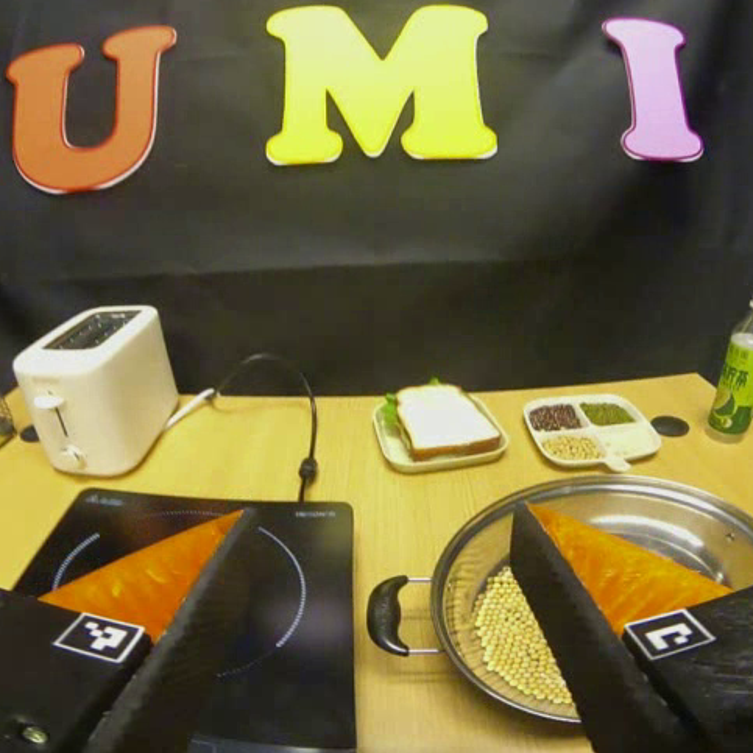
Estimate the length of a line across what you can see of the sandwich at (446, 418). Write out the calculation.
Actual size ≈ 10.3 cm
Edge pixels: (396, 426), (486, 413)
Size in pixels = √((486 - 396)² + (426 - 413)²) = 91 px
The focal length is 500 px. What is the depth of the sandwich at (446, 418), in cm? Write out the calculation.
Distance from the camera = focal length · actual size / size in pixels = 500 · 10.3 / 91 = 56.6 cm
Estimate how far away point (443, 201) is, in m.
0.706
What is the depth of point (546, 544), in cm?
11.6
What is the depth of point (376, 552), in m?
0.380
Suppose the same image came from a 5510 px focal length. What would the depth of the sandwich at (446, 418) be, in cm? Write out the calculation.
Distance from the camera = focal length · actual size / size in pixels = 5510 · 10.3 / 91 = 623.7 cm
